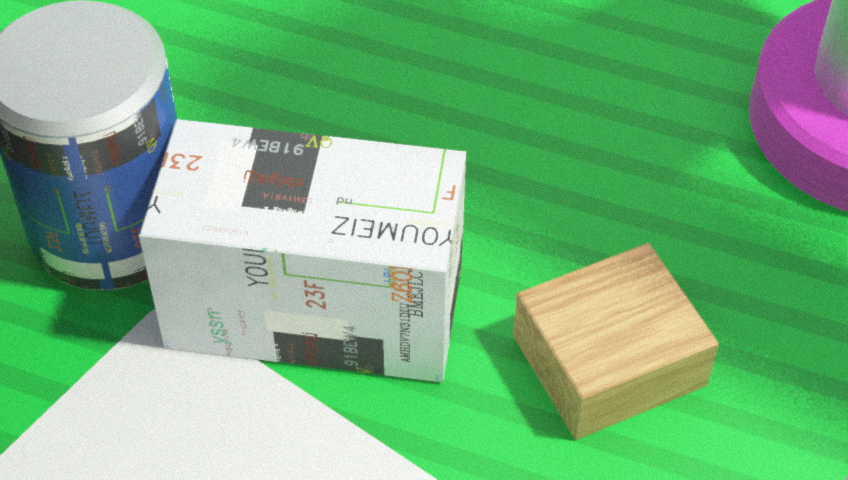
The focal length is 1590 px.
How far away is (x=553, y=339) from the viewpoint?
0.643 m

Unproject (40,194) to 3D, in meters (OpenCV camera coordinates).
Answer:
(-0.155, -0.018, 0.645)

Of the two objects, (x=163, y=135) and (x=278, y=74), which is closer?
(x=163, y=135)

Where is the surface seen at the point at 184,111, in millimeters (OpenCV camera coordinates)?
(-114, -61, 762)

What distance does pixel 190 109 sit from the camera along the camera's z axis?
0.762 meters

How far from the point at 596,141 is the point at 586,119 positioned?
0.047 feet

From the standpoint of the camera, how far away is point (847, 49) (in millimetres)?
693

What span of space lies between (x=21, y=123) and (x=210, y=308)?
105 millimetres

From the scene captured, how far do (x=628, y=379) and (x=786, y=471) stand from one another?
77 mm

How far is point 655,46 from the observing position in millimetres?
789

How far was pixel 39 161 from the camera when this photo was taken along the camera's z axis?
626 mm

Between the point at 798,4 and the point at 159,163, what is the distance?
1.139 feet

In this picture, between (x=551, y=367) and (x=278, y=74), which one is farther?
(x=278, y=74)

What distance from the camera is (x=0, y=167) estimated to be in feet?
2.428

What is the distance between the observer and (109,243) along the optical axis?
66.7cm

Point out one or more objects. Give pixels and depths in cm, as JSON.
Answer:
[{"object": "block", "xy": [613, 340], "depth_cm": 64.3}]

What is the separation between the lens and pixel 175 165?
2.084ft

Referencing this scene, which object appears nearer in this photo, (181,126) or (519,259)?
(181,126)
